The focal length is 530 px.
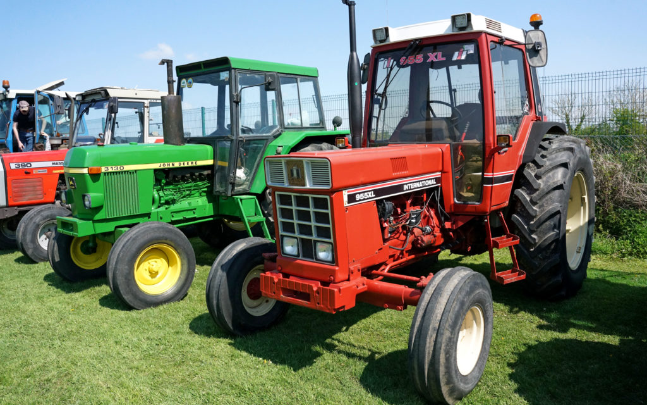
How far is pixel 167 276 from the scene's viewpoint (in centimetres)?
546

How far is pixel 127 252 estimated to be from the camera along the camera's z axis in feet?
16.5

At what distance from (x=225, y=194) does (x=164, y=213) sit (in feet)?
2.40

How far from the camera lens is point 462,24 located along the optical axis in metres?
4.05

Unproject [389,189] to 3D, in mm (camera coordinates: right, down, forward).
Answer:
(464, -91, 3713)

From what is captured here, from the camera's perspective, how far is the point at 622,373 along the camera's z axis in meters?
3.45

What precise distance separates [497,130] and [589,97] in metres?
5.69

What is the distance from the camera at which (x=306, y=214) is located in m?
3.61

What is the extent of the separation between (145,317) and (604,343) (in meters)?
3.85

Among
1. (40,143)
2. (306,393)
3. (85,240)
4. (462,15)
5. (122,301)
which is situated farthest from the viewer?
(40,143)

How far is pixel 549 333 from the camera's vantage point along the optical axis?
4133 millimetres

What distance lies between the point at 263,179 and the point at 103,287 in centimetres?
219

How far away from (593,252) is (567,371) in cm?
349

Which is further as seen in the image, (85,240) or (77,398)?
(85,240)

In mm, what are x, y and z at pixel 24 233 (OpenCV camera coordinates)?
(-3992, 409, 7043)

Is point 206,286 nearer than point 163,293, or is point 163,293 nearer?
point 206,286

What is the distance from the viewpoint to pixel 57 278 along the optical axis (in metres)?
6.41

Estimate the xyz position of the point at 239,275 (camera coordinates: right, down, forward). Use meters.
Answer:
(-0.66, 0.57, 4.16)

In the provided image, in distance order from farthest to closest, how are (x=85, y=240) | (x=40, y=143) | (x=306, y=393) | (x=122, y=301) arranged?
1. (x=40, y=143)
2. (x=85, y=240)
3. (x=122, y=301)
4. (x=306, y=393)

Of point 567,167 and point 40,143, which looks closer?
point 567,167

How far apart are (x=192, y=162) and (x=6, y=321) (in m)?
2.52

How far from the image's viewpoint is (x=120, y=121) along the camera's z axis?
7.25m

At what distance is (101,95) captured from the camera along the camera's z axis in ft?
24.5
